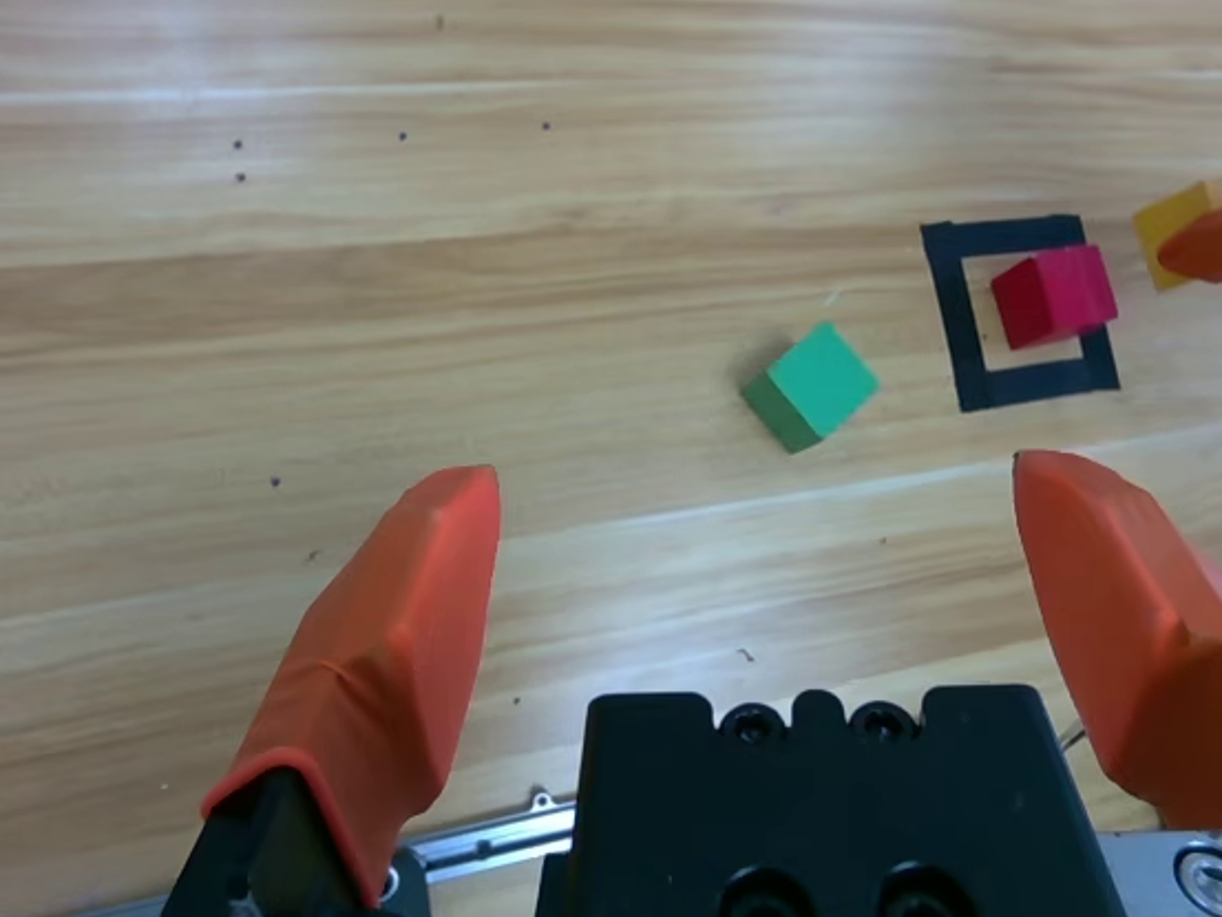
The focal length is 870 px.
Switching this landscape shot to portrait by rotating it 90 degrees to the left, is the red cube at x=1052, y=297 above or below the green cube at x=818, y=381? Above.
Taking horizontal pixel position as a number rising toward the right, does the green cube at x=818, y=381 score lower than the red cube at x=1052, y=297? Yes.
